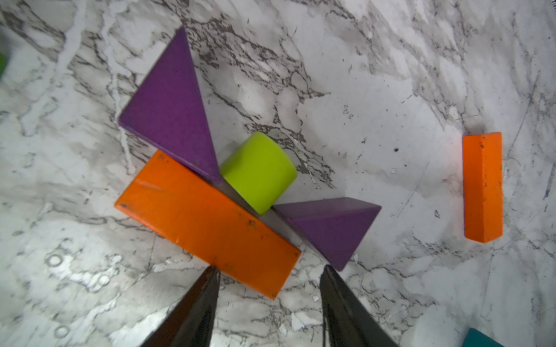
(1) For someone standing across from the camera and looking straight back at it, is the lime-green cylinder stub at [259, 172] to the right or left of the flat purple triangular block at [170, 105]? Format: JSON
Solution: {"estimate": "left"}
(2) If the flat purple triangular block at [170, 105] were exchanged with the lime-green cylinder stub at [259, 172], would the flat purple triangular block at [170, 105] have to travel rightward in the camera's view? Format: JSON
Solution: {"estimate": "yes"}
